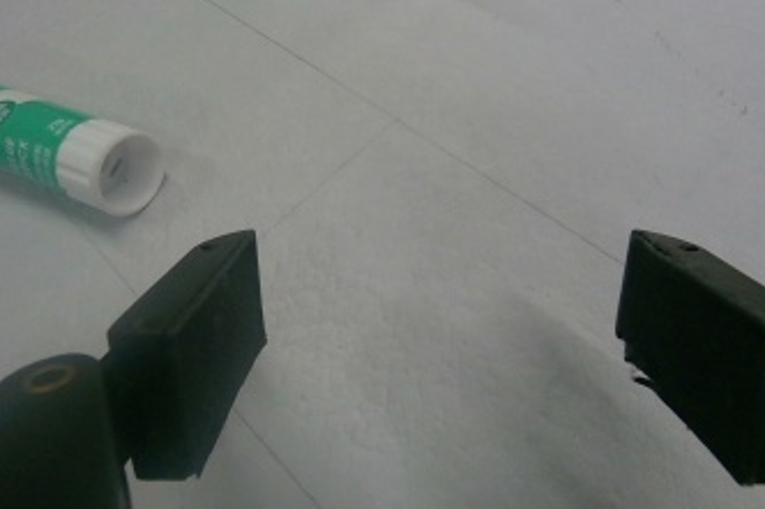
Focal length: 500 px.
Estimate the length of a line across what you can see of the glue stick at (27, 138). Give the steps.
Actual size ≈ 2.2 cm
Edges: (14, 173), (42, 103)
Size in pixels = √((42 - 14)² + (173 - 103)²) = 75 px
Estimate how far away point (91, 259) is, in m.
0.147
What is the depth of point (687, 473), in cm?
11.2
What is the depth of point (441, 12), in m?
0.192
